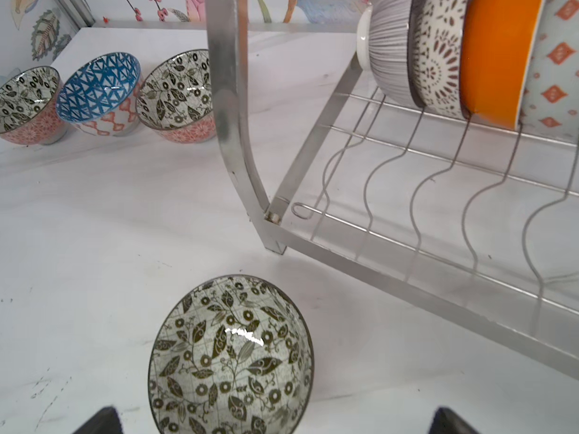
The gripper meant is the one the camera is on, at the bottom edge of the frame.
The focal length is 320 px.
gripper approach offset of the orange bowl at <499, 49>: 17.7 centimetres
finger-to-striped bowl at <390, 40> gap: 25.9 centimetres
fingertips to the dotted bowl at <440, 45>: right: 12.3 centimetres / up: 10.4 centimetres / forward: 19.6 centimetres
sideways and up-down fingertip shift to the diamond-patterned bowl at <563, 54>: right: 18.1 centimetres / up: 9.7 centimetres
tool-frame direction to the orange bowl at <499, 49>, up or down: up
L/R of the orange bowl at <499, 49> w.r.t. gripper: right
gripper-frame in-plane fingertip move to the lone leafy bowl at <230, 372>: left: 3.1 centimetres / down: 12.0 centimetres
